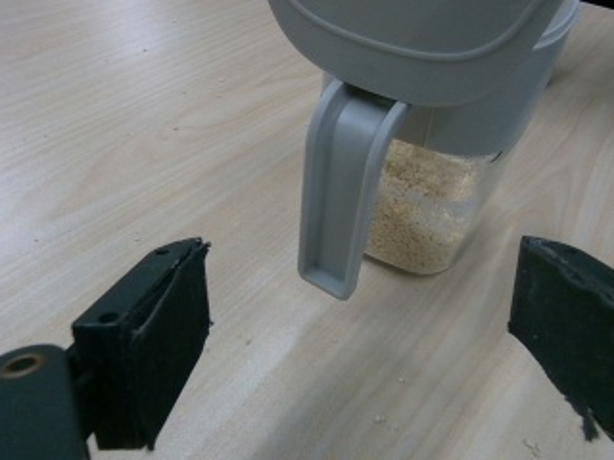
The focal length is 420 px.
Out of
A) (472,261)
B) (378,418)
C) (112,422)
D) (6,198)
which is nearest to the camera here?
(112,422)

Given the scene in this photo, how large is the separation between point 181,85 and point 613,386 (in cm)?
29.6

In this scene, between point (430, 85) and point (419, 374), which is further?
point (419, 374)

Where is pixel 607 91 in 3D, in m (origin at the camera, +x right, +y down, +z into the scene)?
(0.223, -0.104, 0.296)

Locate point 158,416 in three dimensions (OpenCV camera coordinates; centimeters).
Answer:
(-2.7, 3.4, 7.7)

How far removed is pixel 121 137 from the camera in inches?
9.98

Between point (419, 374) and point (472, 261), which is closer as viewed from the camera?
point (419, 374)

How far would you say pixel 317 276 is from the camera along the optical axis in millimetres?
151

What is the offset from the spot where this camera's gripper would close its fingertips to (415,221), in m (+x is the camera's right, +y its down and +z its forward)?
(0.027, -0.011, 0.049)

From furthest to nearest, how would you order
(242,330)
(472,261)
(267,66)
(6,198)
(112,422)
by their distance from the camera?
(267,66) > (6,198) > (472,261) > (242,330) > (112,422)

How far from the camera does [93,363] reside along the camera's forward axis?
6.9cm

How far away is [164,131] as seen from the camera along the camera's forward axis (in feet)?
0.847

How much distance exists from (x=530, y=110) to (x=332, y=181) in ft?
0.233

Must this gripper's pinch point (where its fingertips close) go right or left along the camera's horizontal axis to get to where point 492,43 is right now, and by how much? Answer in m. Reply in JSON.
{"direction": "right", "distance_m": 0.026}

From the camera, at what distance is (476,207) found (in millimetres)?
160

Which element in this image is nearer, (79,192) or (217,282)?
(217,282)

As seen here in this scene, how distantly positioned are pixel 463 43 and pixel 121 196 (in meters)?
0.183

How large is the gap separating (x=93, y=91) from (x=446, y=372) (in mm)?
281

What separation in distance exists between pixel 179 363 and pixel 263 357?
78 mm

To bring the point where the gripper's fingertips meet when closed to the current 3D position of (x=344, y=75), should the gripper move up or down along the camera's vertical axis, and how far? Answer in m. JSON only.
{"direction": "up", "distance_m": 0.050}

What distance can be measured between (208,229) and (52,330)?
0.075 meters

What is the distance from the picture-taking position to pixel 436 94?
0.105 meters

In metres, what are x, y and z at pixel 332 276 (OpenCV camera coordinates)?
(0.009, 0.017, 0.148)

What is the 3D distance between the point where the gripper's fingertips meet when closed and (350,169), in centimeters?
2.6

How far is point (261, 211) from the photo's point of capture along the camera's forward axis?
0.212m

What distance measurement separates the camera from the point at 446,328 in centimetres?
16.6

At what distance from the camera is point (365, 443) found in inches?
5.45
